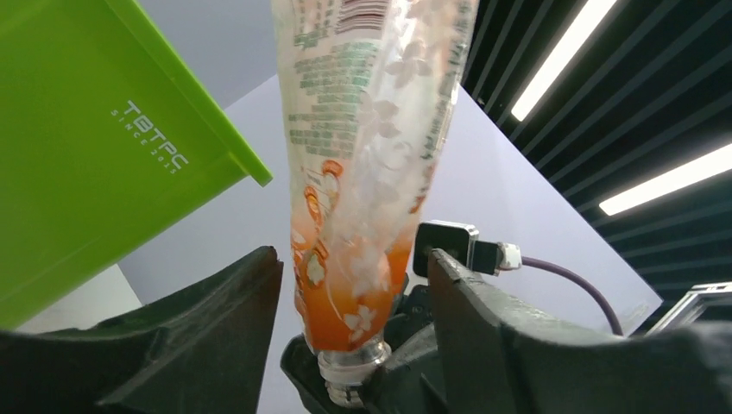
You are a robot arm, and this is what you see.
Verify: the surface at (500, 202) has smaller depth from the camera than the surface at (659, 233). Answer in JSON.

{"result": true}

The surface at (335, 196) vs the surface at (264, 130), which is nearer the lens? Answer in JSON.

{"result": "surface at (335, 196)"}

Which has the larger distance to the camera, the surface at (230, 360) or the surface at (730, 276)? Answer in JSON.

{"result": "surface at (730, 276)"}

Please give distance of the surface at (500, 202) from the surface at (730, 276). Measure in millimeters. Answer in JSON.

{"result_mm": 2352}

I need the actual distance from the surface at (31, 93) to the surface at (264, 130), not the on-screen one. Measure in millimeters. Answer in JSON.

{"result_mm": 643}

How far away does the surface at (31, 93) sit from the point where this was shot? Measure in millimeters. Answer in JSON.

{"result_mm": 298}

